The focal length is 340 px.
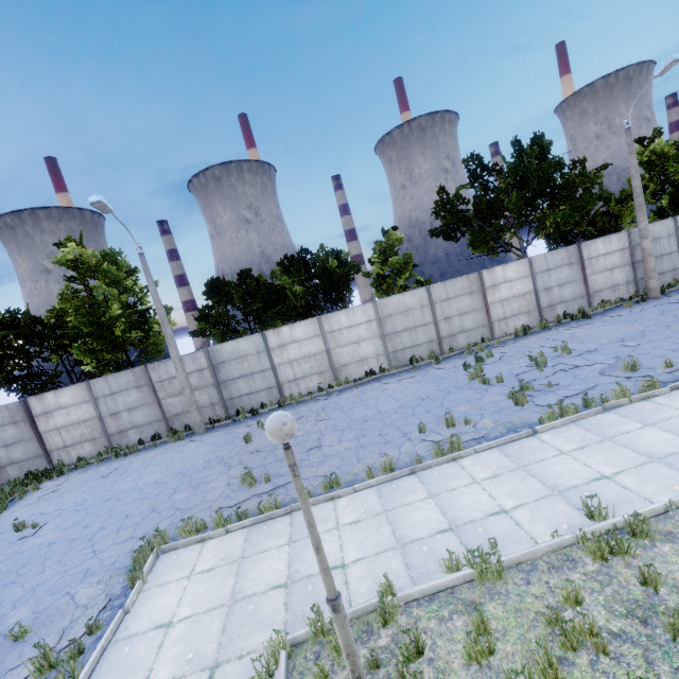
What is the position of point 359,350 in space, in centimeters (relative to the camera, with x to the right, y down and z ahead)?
(102, 58, 1758)

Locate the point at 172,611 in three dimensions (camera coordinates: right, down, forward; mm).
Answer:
(-2886, 4700, 5863)

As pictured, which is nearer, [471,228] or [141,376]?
[141,376]

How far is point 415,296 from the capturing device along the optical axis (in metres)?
17.5

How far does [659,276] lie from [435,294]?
1299 centimetres

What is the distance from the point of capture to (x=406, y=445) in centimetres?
942

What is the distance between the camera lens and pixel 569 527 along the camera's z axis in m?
5.35

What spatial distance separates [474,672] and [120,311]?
18.3m

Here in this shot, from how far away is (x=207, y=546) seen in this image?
7371 millimetres

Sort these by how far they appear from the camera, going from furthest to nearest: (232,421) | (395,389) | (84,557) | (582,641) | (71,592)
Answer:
1. (232,421)
2. (395,389)
3. (84,557)
4. (71,592)
5. (582,641)

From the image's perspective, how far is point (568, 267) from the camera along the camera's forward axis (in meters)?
18.3

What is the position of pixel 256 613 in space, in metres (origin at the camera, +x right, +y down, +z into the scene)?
(-1.31, 4.33, 5.36)

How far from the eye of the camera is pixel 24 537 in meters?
10.2

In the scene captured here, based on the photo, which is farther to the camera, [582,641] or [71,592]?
[71,592]

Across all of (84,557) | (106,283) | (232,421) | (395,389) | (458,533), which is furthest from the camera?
(106,283)

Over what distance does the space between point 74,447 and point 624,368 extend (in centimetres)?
2283

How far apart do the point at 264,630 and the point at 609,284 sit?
2219 centimetres

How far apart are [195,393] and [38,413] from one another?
24.1 feet

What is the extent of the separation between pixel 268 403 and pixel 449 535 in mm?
12070

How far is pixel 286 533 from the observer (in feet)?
23.3

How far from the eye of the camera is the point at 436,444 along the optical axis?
830 cm

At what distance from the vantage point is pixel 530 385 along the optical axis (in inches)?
412

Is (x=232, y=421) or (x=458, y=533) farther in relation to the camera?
(x=232, y=421)
